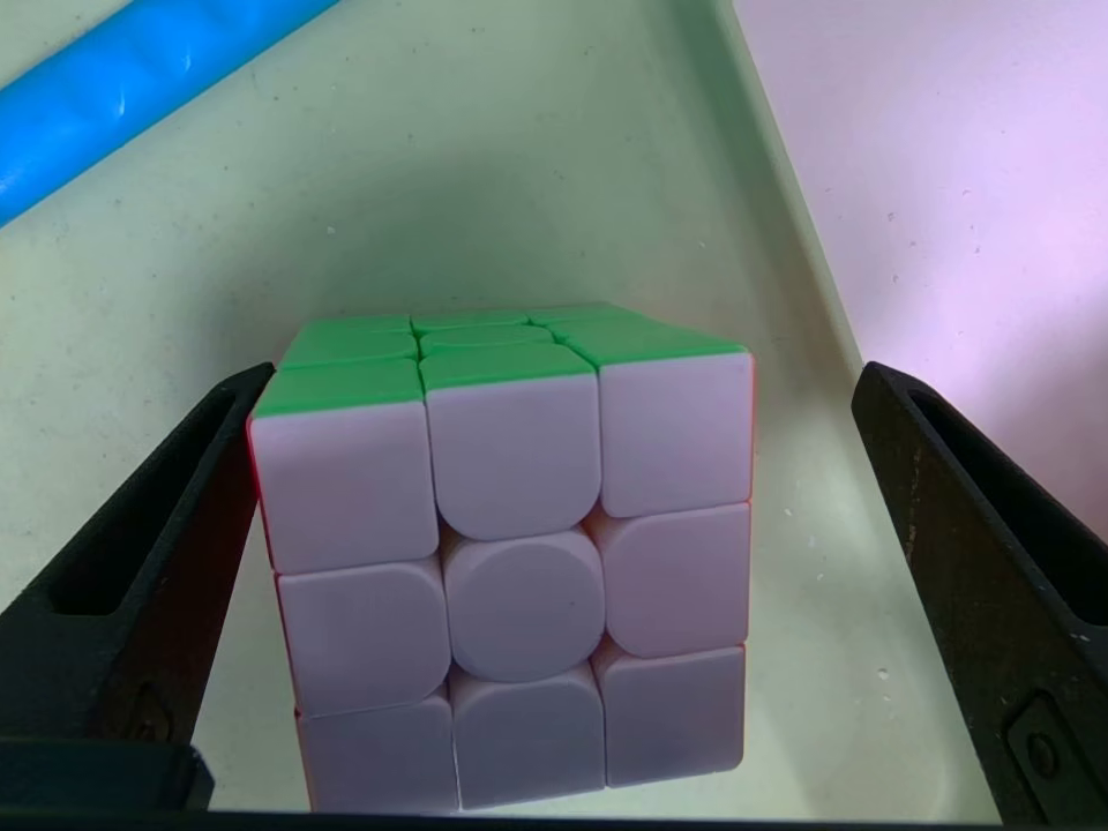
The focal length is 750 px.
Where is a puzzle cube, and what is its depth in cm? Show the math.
Position in the image: (504, 555)
Endpoints: (449, 614), (603, 600)
Apparent span = √((603 − 449)² + (614 − 600)²) = 155 px
Real span ≈ 1.9 cm
Depth = focal length × real span / apparent span = 750 × 1.9 / 155 = 9.2 cm
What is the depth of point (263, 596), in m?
0.140
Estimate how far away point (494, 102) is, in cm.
12.5
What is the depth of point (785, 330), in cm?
14.3
